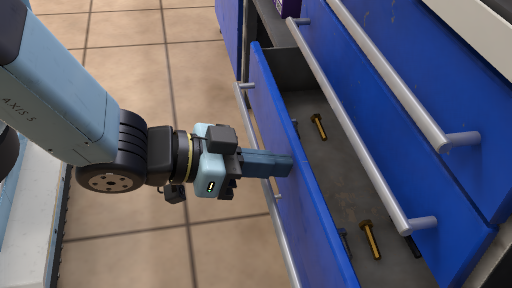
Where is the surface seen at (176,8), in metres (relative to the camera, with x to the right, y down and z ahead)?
(-0.392, -0.668, 2.204)

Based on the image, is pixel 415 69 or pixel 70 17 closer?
pixel 415 69

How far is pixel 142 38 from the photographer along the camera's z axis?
1.974 meters

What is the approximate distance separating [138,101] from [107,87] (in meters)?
0.154

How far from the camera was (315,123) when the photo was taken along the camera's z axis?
0.819 meters

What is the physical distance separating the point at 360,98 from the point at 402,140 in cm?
11.4

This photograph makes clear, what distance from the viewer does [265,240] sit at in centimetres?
121.2

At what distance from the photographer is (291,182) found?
2.081 ft

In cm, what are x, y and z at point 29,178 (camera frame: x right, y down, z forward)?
(-58.2, 8.9, 115.0)

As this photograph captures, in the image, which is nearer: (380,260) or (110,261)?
(380,260)

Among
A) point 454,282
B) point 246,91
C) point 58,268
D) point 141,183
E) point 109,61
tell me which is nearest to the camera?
point 454,282

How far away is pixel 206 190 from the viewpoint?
0.549 m

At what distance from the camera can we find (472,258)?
403mm

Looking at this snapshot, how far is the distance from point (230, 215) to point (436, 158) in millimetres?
887

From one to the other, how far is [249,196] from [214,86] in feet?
1.878

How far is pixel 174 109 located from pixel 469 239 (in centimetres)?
132.5

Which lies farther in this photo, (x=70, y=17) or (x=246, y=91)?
(x=70, y=17)

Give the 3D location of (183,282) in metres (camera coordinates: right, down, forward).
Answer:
(-0.179, 0.343, 1.107)

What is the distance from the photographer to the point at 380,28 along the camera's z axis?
0.518m

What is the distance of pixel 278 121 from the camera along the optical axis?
0.672 meters

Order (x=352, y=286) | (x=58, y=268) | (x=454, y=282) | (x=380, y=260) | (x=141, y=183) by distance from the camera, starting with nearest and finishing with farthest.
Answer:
(x=454, y=282)
(x=352, y=286)
(x=141, y=183)
(x=380, y=260)
(x=58, y=268)

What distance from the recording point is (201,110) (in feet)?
5.304

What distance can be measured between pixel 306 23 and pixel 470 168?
17.35 inches
